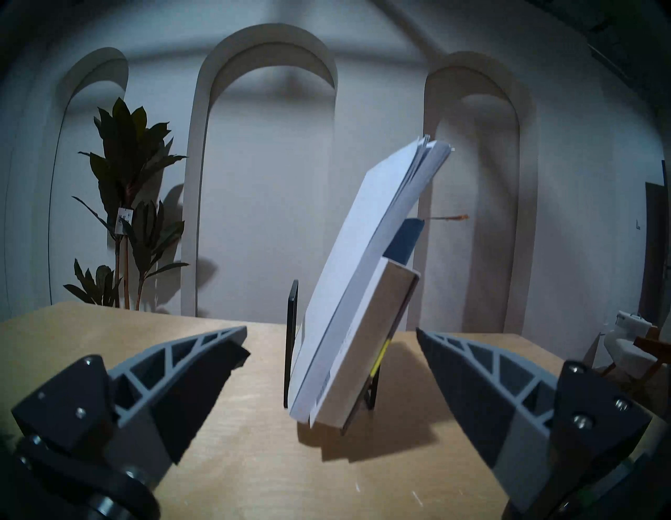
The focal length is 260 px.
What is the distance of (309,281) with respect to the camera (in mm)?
1575

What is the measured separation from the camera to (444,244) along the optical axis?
1.601 m

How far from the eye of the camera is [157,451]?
2.39 inches

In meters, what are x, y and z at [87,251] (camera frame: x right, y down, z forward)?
(-1.663, -0.055, 1.471)

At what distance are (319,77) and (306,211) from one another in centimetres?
84.4

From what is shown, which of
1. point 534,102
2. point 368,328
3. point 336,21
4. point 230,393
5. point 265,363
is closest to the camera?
point 368,328

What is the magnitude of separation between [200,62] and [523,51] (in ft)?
6.774

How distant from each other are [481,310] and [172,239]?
6.340ft

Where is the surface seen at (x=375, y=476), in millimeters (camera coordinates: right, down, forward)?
(41, 202, 210)

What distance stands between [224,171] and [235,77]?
2.012 ft

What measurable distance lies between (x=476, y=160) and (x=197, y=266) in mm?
1912

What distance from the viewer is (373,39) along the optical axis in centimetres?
128.8

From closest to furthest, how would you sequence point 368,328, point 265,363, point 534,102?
point 368,328
point 265,363
point 534,102

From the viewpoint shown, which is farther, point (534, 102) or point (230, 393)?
point (534, 102)

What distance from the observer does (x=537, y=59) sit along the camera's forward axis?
1332mm

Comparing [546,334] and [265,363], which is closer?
[265,363]

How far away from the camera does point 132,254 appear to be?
127.4 cm

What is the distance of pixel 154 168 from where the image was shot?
1.116 metres

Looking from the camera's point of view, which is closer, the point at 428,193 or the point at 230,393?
the point at 230,393

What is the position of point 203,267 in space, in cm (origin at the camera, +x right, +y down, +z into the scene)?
(-79.9, 5.3, 154.2)

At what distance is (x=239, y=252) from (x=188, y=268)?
0.309m

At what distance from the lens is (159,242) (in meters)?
1.251

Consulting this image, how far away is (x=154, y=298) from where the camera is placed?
1.349 meters
